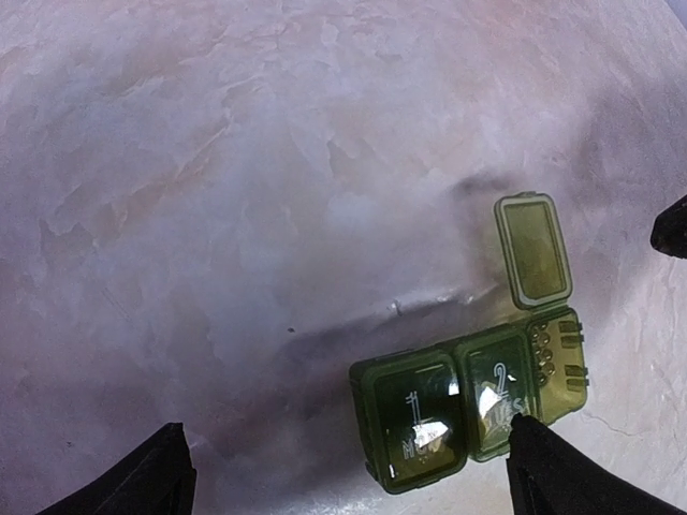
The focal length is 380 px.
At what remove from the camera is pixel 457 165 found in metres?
0.145

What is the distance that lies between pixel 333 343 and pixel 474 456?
5.9 centimetres

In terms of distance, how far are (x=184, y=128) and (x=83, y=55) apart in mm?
66

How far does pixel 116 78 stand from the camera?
0.119m

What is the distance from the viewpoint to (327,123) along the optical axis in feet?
0.443

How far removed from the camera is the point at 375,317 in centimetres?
12.7

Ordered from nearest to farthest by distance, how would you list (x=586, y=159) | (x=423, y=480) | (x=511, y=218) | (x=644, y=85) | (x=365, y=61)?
(x=423, y=480)
(x=511, y=218)
(x=365, y=61)
(x=586, y=159)
(x=644, y=85)

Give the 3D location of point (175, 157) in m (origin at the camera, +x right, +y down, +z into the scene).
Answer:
(-0.059, -0.035, 0.120)

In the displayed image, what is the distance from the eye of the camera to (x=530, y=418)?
0.086 metres

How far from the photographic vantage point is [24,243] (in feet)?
0.335

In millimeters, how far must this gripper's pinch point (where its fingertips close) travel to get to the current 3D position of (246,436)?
37

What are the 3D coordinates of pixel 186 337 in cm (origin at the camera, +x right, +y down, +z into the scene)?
(-5.0, 2.5, 11.2)

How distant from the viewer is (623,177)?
0.172m

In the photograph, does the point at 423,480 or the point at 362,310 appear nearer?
the point at 423,480

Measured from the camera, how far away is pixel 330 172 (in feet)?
0.433

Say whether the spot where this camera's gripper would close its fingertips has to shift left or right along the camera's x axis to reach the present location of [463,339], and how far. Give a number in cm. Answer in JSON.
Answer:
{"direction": "right", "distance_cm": 3.5}

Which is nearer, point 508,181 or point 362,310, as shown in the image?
point 362,310

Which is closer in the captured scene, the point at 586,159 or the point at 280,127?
the point at 280,127

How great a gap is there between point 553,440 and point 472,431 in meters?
0.031

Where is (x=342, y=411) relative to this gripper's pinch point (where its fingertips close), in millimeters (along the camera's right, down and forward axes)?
(-2, 0, 24)

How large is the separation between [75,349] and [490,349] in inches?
5.27

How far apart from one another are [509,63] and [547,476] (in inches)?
7.17

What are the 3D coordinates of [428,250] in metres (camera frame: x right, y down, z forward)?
(0.030, -0.003, 0.135)

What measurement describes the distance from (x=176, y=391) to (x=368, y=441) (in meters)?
0.062

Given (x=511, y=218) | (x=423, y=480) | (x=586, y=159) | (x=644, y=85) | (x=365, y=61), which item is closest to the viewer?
(x=423, y=480)

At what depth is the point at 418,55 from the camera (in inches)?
5.94

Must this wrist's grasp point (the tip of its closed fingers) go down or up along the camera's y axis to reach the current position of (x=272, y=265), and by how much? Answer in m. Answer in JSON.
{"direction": "up", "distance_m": 0.048}
